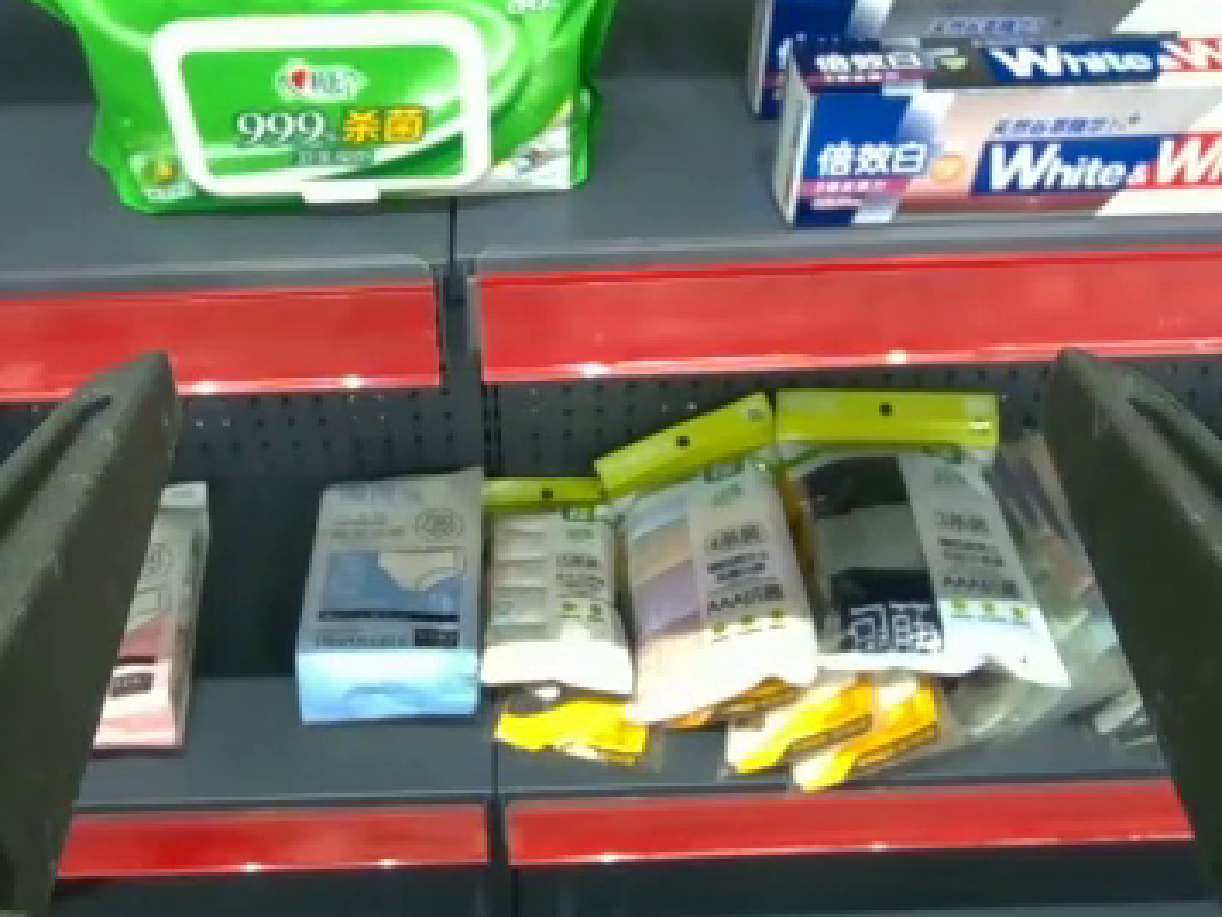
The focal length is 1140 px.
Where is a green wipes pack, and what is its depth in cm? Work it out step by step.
Location: (341, 46)
Edges: (88, 61), (606, 30)
Size in pixels = √((606 − 88)² + (61 − 30)²) = 519 px
True size ≈ 18.5 cm
Distance from the camera = focal length × true size / size in pixels = 1140 × 18.5 / 519 = 40.6 cm
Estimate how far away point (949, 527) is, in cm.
73.9
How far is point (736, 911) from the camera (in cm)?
99.8
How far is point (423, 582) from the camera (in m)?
0.80
